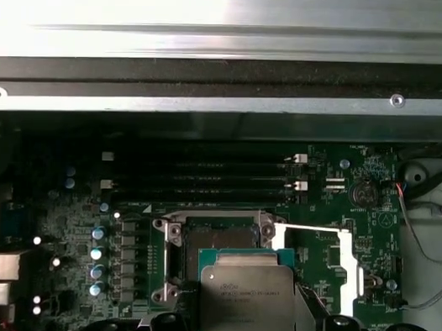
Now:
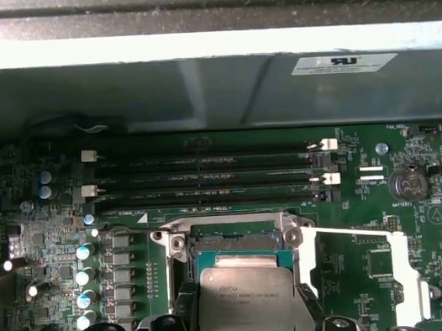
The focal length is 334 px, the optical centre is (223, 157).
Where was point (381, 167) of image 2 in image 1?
[343, 179]
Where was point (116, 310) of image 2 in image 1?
[121, 282]
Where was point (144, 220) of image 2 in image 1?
[149, 210]
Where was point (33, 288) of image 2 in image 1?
[56, 260]
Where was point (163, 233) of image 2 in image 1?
[163, 221]
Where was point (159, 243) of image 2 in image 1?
[159, 229]
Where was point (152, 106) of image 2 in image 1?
[163, 121]
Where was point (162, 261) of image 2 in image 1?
[161, 244]
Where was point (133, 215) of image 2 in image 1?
[139, 206]
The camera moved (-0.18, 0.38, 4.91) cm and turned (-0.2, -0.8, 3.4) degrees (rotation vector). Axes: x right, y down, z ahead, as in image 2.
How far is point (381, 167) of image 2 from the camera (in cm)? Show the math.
Same point in image 1: (343, 179)
Lens distortion: small
With the camera's turn undone = (343, 179) rotated by (0.2, 0.8, -3.4) degrees = (349, 171)
Shift in x = 349 - 381 = -32 px
Pixels from centre = 349 - 223 = 126 px
Depth = (focal length * move right - pixels from centre * move ahead) / shift = (334 * (-0.18) - 126 * 4.91) / (-32) = (-60.12 - 618.66) / (-32) = -678.78 / (-32) = 21.2 cm
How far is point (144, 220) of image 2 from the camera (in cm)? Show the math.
Same point in image 1: (149, 210)
Lens distortion: small
With the camera's turn undone = (149, 210) rotated by (0.2, 0.8, -3.4) degrees = (157, 213)
Shift in x = 157 - 144 = 13 px
Pixels from centre = 157 - 223 = -66 px
Depth = (focal length * move right - pixels from centre * move ahead) / shift = (334 * (-0.18) - (-66) * 4.91) / 13 = (-60.12 - (-324.06)) / 13 = 263.94 / 13 = 20.3 cm
